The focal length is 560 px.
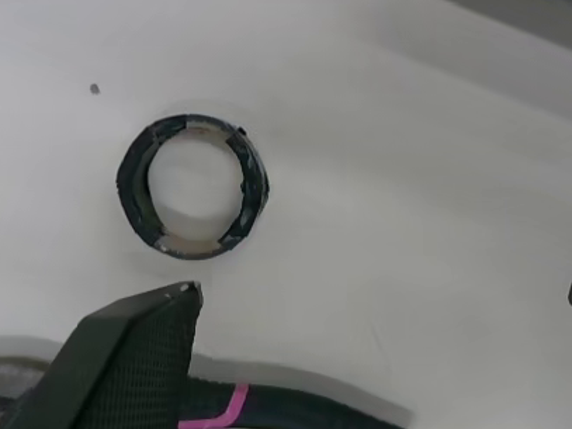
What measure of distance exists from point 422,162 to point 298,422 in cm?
9.2

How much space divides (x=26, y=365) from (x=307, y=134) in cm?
12.2

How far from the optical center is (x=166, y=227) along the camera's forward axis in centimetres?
18.5

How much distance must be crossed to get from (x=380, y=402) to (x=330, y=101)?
10.3 cm

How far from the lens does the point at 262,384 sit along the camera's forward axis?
0.189 m

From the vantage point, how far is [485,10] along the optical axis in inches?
6.29

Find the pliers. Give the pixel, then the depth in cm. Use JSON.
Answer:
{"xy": [298, 412], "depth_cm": 17.5}

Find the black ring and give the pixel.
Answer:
(191, 187)

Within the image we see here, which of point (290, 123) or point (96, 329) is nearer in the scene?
point (96, 329)

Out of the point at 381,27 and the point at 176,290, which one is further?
the point at 381,27

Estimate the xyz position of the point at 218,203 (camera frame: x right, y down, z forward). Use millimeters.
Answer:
(-22, -4, 181)

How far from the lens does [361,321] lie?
18.3 cm

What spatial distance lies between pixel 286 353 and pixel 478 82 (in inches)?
4.27

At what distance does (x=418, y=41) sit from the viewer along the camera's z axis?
165 millimetres

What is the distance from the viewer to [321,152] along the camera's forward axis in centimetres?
17.4

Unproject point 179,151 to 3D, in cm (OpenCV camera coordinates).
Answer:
(-3.3, -2.0, 18.0)

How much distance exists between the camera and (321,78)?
0.560ft

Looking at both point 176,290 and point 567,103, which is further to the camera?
point 567,103

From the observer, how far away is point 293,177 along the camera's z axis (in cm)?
17.7
